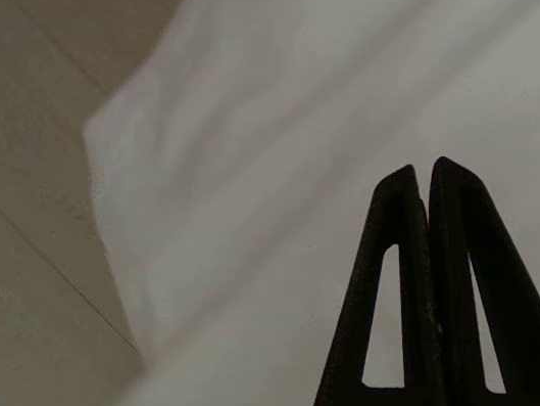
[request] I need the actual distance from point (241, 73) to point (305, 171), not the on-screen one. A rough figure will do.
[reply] 5 cm
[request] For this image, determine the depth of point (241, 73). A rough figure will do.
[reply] 28 cm
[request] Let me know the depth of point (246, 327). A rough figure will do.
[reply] 29 cm
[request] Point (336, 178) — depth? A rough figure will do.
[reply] 27 cm
